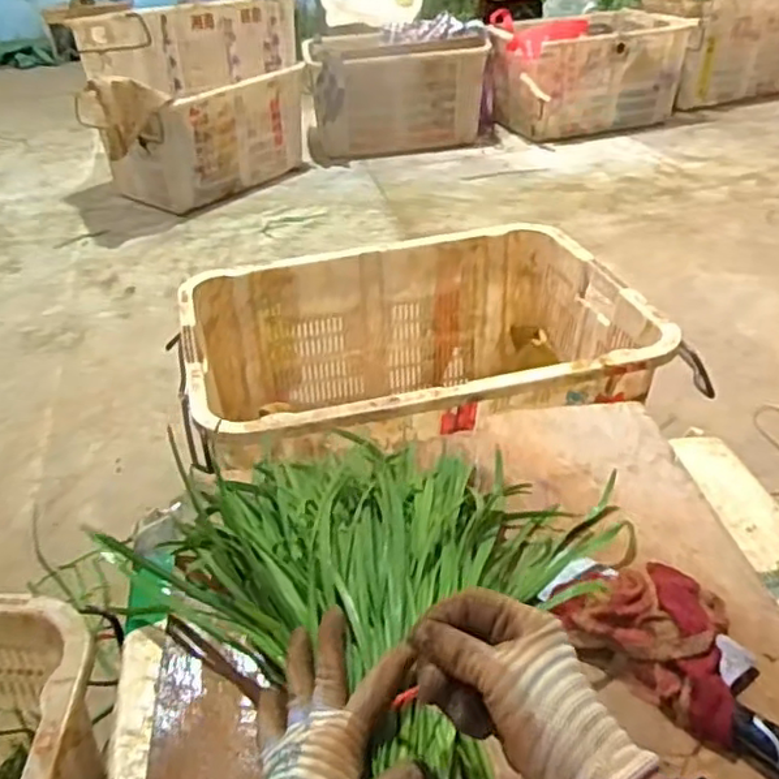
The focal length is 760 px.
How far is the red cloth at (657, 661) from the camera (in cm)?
61.5
